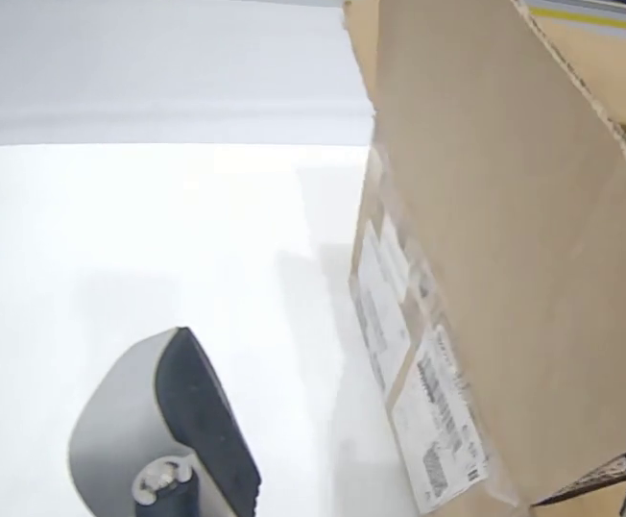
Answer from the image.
What's the range from the camera to the spot at pixel 0,504? A rough figure will do. -> 30cm
What's the range from the camera to the spot at pixel 153,281? A rough figure will do. -> 40cm
What's the range from the camera to the spot at pixel 196,236? A rough figure will do. -> 43cm
What's the range from the camera to the spot at pixel 122,95? A rough figure will do. -> 162cm
